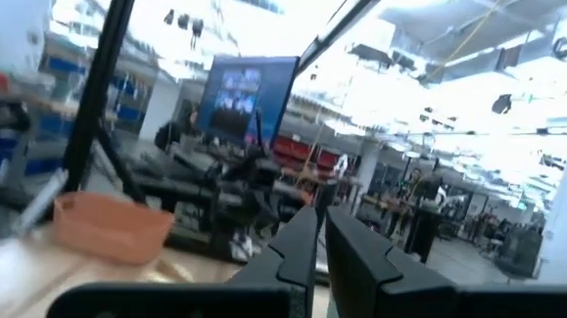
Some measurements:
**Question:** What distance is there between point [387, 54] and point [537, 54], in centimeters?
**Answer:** about 183.4 centimeters

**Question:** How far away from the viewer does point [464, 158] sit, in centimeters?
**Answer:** about 482.8 centimeters

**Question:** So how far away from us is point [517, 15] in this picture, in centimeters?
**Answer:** about 354.0 centimeters

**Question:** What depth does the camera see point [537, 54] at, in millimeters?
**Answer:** about 3733 millimeters

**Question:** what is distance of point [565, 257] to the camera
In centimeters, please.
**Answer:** about 442.6 centimeters

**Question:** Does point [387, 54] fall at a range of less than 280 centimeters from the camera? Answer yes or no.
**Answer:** no

